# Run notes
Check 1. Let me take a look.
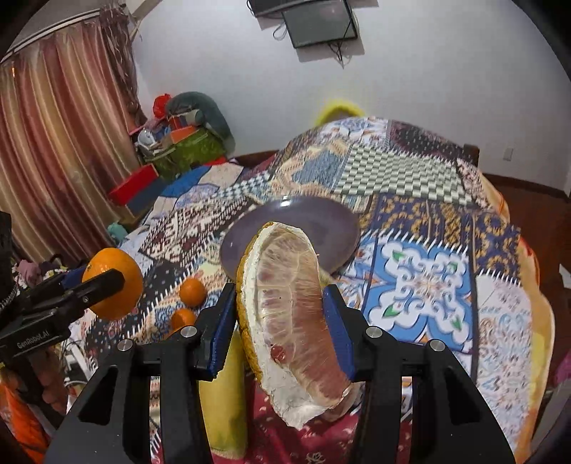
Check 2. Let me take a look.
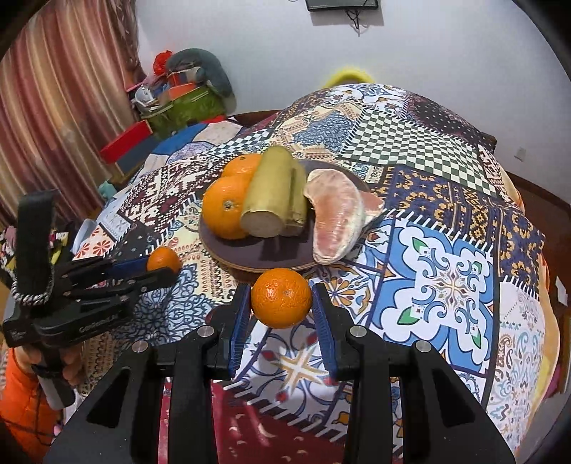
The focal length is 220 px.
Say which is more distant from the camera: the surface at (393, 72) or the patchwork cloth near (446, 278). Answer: The surface at (393, 72) is the farther one.
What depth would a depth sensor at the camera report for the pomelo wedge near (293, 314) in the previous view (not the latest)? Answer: 106 millimetres, roughly.
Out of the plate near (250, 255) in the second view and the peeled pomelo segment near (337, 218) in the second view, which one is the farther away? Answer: The plate.
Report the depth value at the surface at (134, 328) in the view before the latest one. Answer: Close to 240 millimetres.
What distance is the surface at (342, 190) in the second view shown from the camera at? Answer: That's 185 millimetres.
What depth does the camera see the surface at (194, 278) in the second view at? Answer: The surface at (194, 278) in the second view sits about 211 millimetres away.
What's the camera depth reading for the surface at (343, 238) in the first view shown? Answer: 273 millimetres, roughly.
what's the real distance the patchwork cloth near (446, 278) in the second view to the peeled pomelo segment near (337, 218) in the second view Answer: Best guess: 114 millimetres.
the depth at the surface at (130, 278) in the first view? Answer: 153 millimetres from the camera.
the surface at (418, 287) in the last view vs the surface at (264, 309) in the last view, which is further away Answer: My answer is the surface at (418, 287) in the last view.
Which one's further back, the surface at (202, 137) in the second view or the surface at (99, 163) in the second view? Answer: I'd go with the surface at (99, 163) in the second view.
